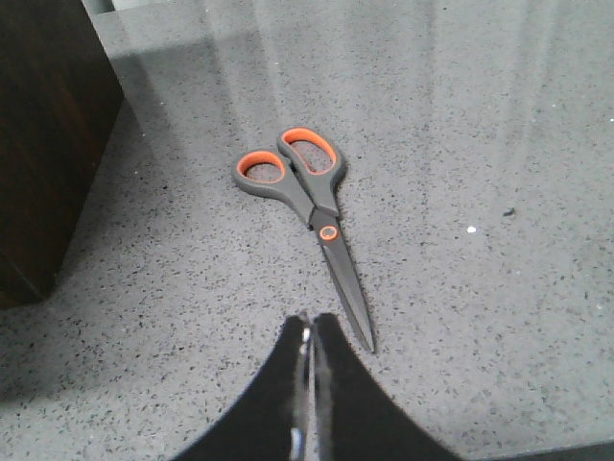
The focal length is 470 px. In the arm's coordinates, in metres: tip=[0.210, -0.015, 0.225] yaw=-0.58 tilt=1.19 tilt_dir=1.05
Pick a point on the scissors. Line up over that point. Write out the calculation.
Scissors: at (305, 187)
Where the gripper would land: below the image
Error right in the image ≈ -0.017 m
Error up in the image ≈ 0.192 m
Image right, in the arm's axes = (cos(yaw), sin(yaw)) = (cos(-0.58), sin(-0.58)) = (0.836, -0.548)
Image up, in the arm's axes = (-sin(yaw), cos(yaw)) = (0.548, 0.836)
Move = error right × image right + error up × image up = -0.017 × (0.836, -0.548) + 0.192 × (0.548, 0.836) = (0.091, 0.170) m
Goal = tip + move = (0.210, -0.015) + (0.091, 0.170) = (0.301, 0.155) m
Distance to move = √(0.091² + 0.170²) = 0.193 m
Lined up to begin with (within 0.02 m)? 0.193 ≥ 0.02, so no
